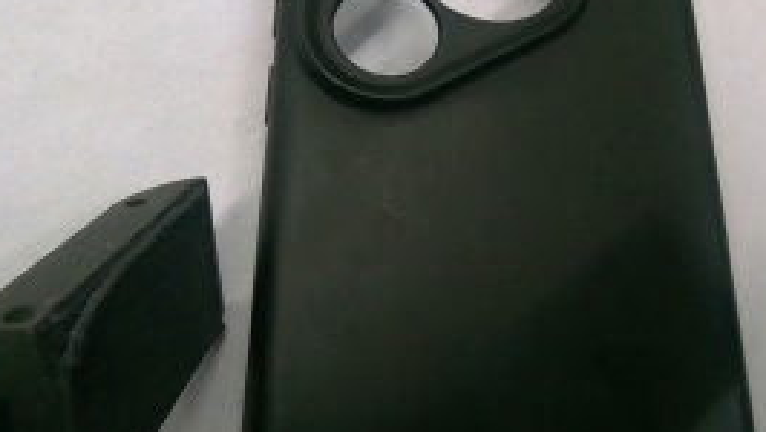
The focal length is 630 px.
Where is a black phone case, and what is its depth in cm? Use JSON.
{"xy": [496, 396], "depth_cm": 9.0}
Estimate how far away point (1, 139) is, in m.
0.10
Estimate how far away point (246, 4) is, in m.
0.11
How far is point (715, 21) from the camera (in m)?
0.13
